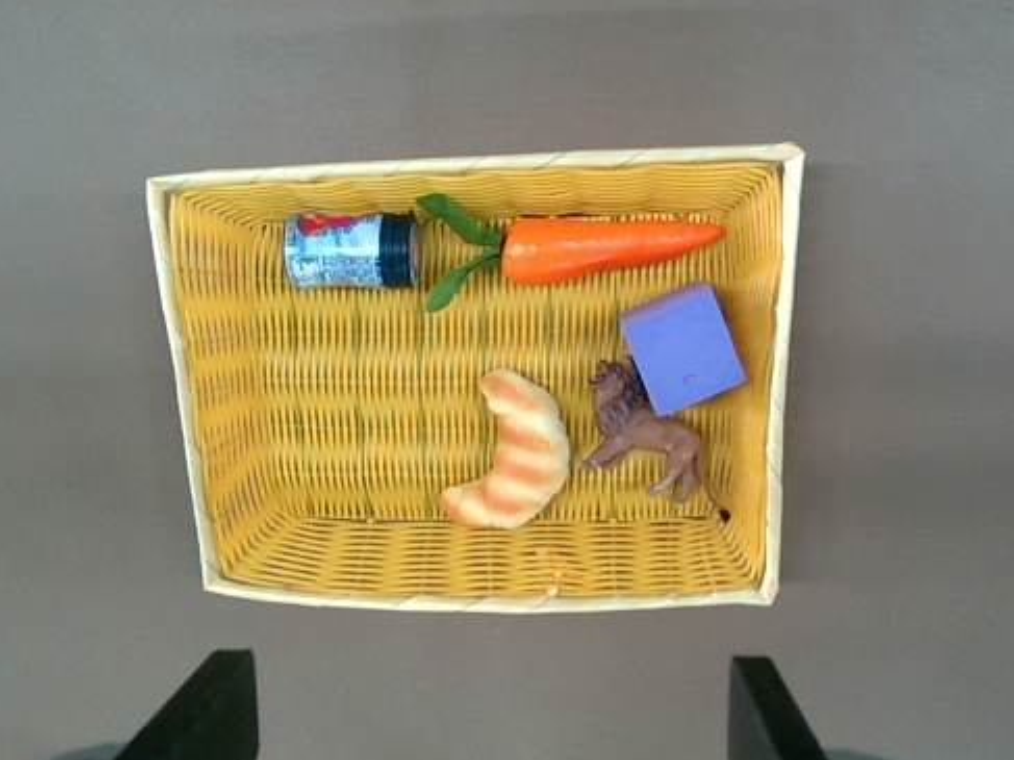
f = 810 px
what length is the small jar

0.083 m

How much is the width of the yellow basket?

0.384 m

Verify: width of the small jar > 0.063 m?

No

what is distance of the croissant to the camera

0.538 m

